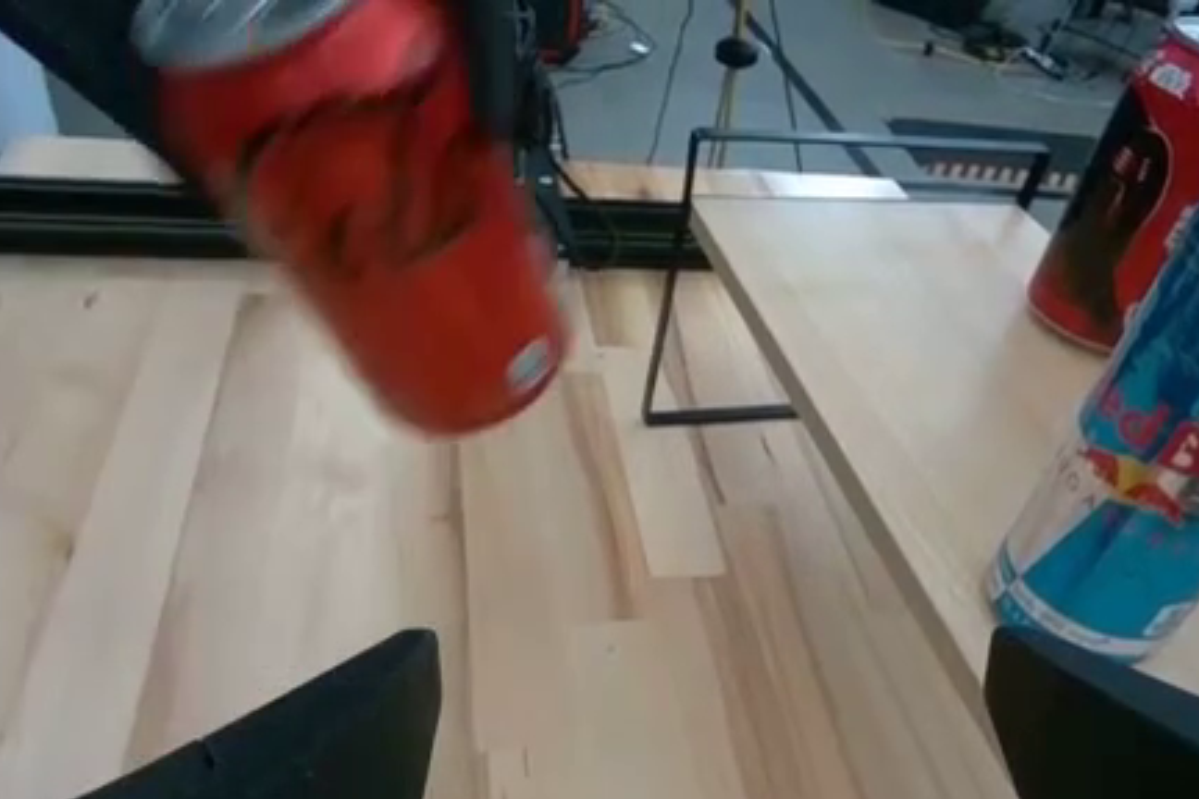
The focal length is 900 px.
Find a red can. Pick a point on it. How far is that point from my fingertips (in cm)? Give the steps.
Where the fingertips would meet: pixel (726, 658), depth ≈ 10.9 cm
Red can: pixel (317, 112), depth ≈ 17.6 cm
Forward = object depth − fingertip depth = 17.6 − 10.9 = 6.7 cm
Right of the fingertips ≈ -7.4 cm
Down from the fingertips ≈ -9.5 cm
Distance = √(forward² + right² + down²) = √(6.7² + (-7.4)² + (-9.5)²) = 13.8 cm
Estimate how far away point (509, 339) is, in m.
0.225
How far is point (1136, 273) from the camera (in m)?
0.364
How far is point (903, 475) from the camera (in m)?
0.318
